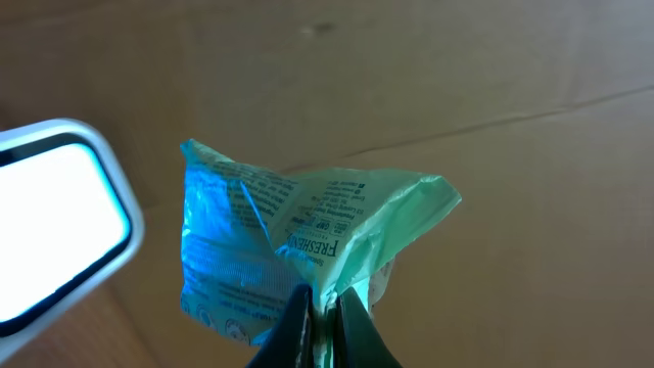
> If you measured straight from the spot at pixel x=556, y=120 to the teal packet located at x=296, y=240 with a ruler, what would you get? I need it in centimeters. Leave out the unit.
28.6
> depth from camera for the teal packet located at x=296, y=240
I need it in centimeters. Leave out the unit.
9.8
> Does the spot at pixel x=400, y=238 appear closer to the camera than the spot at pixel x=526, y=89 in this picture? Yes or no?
yes
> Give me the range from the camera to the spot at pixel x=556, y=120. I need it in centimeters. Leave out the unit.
28.1
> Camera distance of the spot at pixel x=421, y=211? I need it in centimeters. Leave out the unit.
10.5
